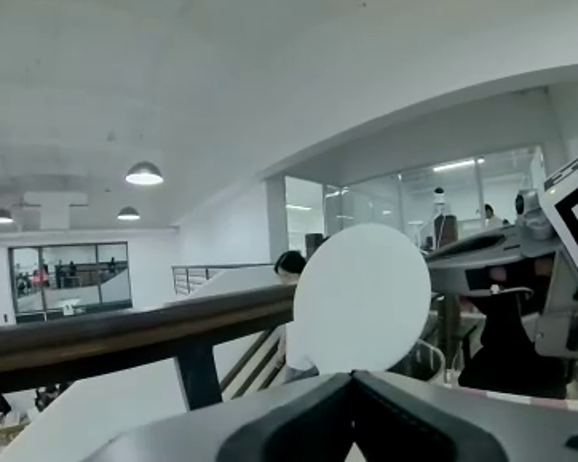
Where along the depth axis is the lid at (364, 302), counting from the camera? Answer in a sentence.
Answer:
The lid at (364, 302) lies at roughly 0.18 m from the camera.
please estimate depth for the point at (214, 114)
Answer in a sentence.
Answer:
The point at (214, 114) lies at roughly 3.80 m from the camera.
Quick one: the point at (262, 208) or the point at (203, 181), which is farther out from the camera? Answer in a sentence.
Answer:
Depth comparison of the point at (203, 181) and the point at (262, 208): the farther is the point at (203, 181).
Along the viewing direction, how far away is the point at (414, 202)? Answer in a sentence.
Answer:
By my estimate, the point at (414, 202) is 3.51 m from the camera.
